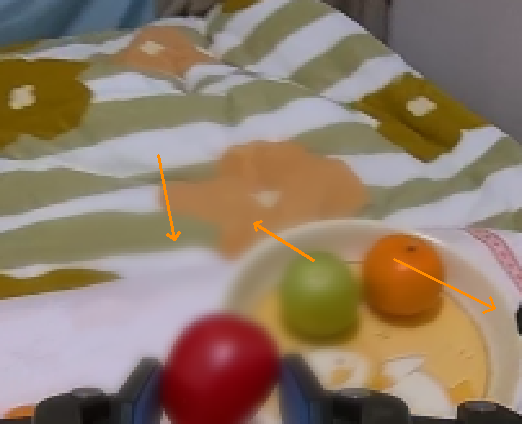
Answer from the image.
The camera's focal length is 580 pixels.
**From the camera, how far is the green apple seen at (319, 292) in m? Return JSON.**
{"answer_m": 0.343}

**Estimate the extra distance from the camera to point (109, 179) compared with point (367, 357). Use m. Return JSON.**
{"answer_m": 0.445}

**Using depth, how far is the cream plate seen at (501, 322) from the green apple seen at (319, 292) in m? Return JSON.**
{"answer_m": 0.128}

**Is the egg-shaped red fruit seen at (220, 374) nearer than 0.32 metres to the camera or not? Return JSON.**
{"answer": true}

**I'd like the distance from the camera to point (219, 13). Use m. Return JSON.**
{"answer_m": 1.248}

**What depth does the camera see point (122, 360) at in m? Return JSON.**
{"answer_m": 0.346}

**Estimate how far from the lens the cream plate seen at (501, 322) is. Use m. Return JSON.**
{"answer_m": 0.352}

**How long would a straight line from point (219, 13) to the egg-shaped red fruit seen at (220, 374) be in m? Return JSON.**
{"answer_m": 1.218}

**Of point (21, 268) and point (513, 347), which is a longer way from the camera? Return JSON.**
{"answer": "point (21, 268)"}

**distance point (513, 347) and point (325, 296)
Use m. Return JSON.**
{"answer_m": 0.127}

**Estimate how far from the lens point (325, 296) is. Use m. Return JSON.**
{"answer_m": 0.343}

